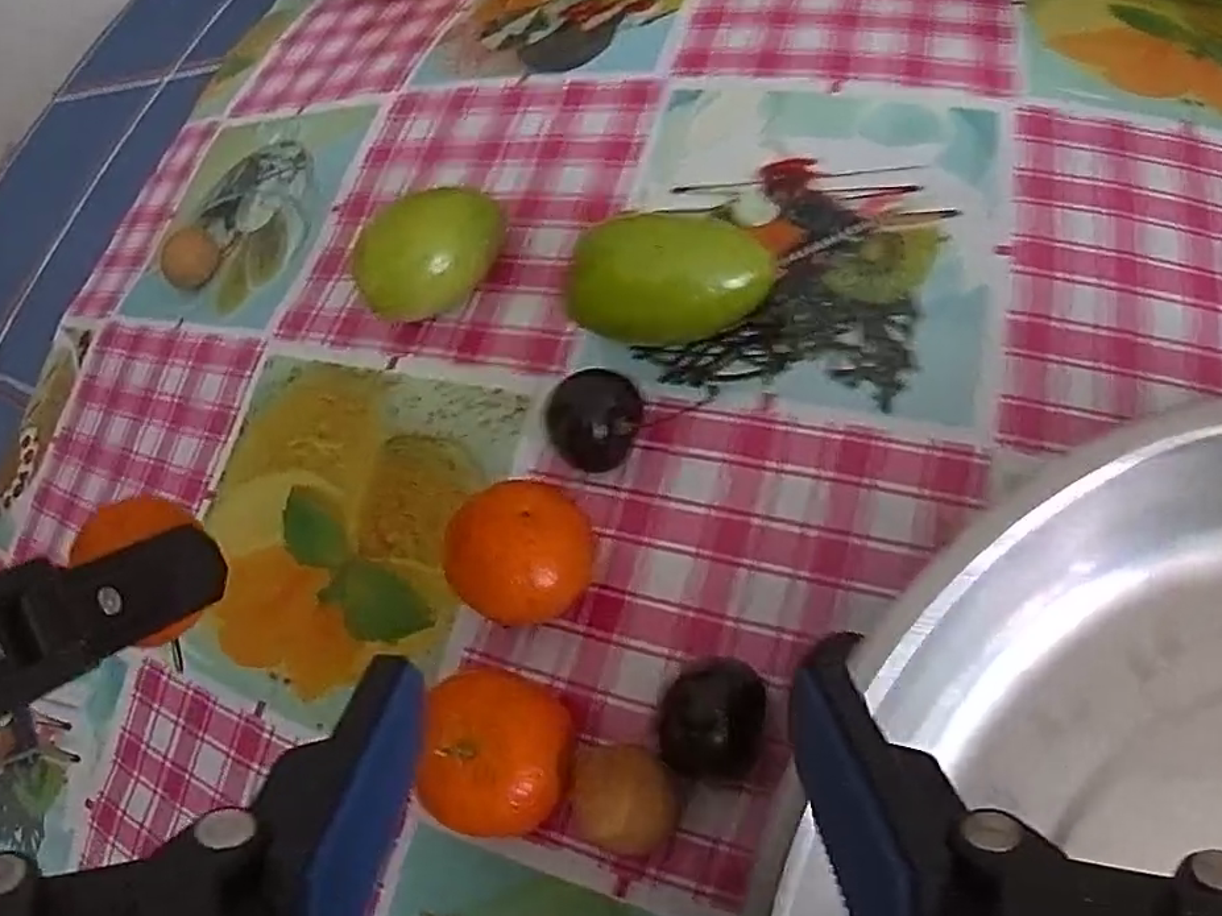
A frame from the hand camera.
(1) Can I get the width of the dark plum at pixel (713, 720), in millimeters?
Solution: I'd say 25 millimetres.
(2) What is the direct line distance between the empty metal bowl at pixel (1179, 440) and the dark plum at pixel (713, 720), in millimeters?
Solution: Approximately 117 millimetres.
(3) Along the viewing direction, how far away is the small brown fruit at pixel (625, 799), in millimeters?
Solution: Looks like 162 millimetres.
